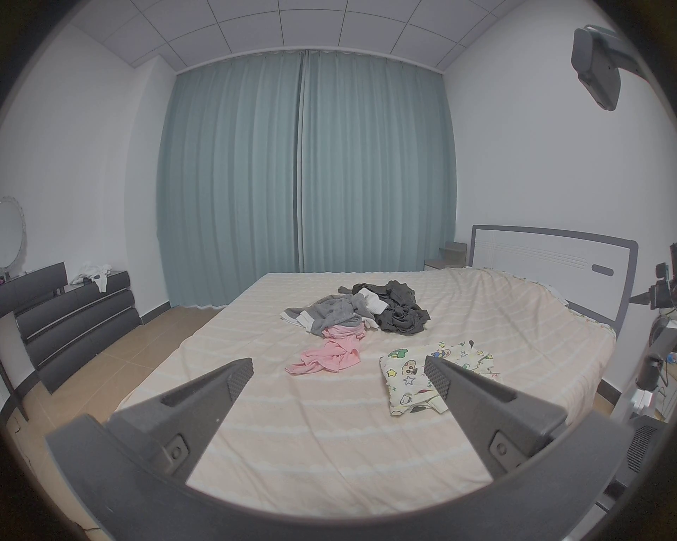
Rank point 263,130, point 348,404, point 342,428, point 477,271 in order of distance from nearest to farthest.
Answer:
point 342,428 < point 348,404 < point 477,271 < point 263,130

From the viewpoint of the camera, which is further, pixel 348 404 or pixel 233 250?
pixel 233 250

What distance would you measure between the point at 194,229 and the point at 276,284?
1.192 metres

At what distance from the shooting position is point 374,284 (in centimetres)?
123.0

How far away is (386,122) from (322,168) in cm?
86.0

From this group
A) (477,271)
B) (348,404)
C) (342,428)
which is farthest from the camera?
(477,271)

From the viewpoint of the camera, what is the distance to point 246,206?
1.565 m

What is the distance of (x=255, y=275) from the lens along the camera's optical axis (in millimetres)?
1724

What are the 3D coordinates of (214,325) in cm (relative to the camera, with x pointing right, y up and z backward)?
(-51.2, -22.9, -65.5)

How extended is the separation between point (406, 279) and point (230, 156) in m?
1.943

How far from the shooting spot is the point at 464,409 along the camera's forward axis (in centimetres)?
5.5

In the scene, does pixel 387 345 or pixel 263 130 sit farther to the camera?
pixel 263 130

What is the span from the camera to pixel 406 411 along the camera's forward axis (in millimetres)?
316

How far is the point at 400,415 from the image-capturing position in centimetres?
30.8

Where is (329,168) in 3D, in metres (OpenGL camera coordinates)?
(-0.074, 0.959, -1.586)

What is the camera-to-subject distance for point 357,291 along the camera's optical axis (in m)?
0.843

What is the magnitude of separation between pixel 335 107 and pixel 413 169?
1021 millimetres

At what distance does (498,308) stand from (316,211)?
1.568 metres

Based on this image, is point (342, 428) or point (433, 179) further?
point (433, 179)

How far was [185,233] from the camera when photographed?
1.527 meters

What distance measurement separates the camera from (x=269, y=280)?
1.297 m

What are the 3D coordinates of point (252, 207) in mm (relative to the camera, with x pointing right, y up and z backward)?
(-796, 590, -1576)

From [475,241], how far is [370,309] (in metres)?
1.603
